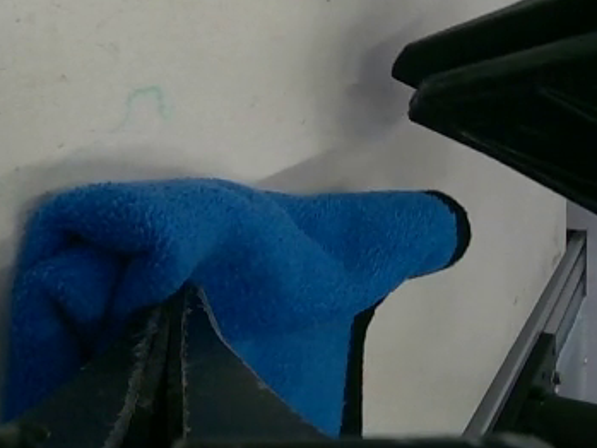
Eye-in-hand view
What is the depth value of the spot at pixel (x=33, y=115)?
The spot at pixel (x=33, y=115) sits about 0.123 meters away.
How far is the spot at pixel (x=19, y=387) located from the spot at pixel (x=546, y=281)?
Best guess: 0.547 meters.
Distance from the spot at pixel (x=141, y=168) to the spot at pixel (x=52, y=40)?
It's about 0.037 meters.
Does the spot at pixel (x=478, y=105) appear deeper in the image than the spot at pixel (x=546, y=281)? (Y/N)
N
